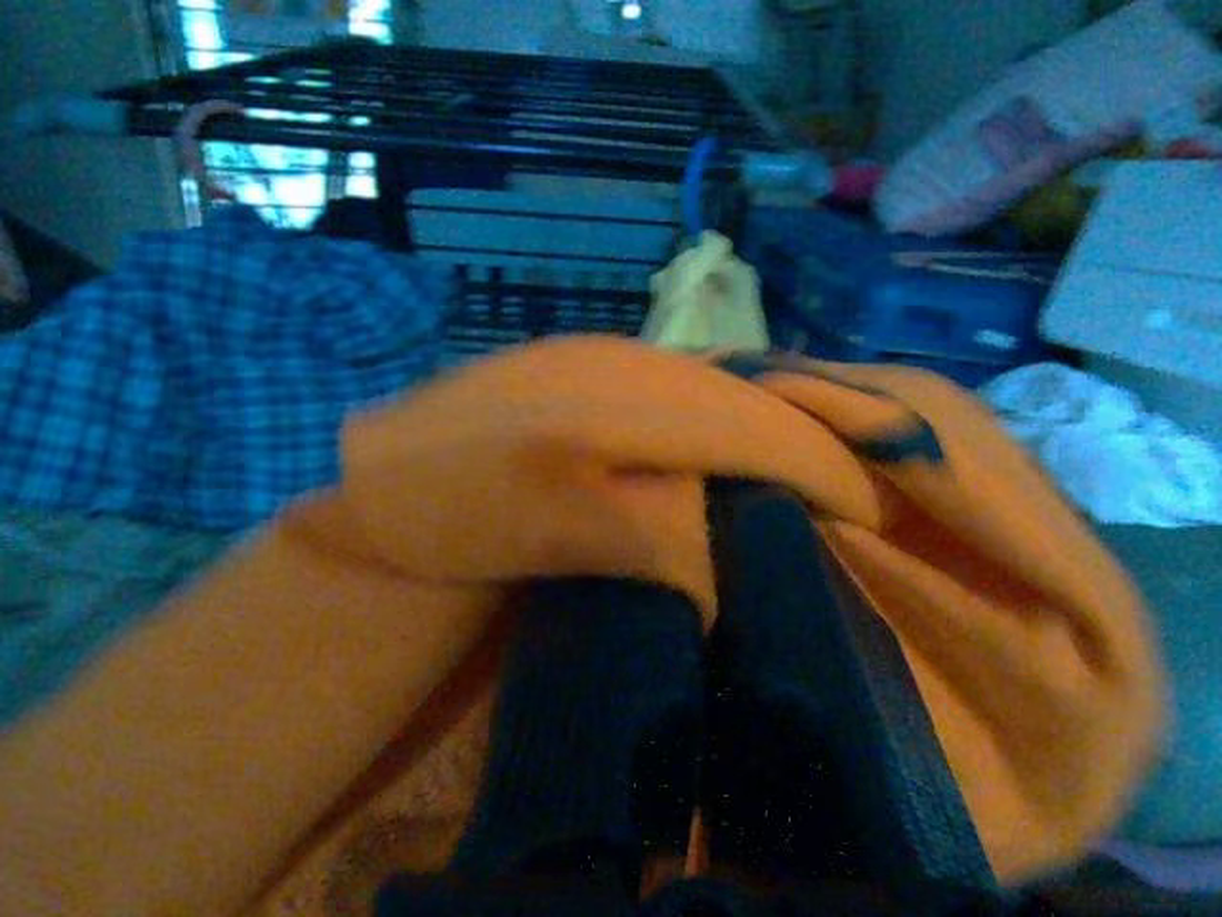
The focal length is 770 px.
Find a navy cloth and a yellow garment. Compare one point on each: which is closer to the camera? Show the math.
Navy cloth: pixel (184, 390), depth ≈ 50.7 cm
Yellow garment: pixel (707, 295), depth ≈ 56.3 cm
Compare the depths: 50.7 < 56.3
Closer to the camera: navy cloth
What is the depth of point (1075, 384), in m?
0.747
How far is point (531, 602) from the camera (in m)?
0.064
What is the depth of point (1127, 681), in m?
0.088
